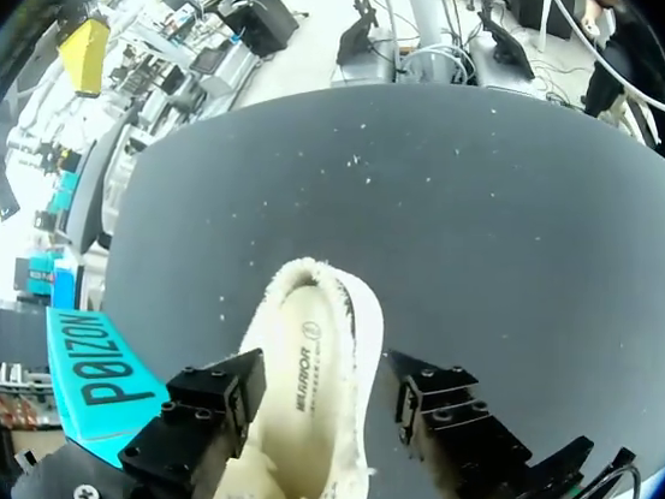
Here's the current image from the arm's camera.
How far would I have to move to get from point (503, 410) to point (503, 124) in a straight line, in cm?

Roughly 22.7 cm in a straight line.

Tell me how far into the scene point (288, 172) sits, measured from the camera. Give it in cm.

I'd estimate 23.7 cm.

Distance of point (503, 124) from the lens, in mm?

164 mm from the camera.

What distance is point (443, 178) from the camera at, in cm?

The camera is 17.8 cm from point (443, 178).

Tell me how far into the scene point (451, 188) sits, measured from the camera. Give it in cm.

About 17.4 cm from the camera.

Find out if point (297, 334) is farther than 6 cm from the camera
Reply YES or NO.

YES.

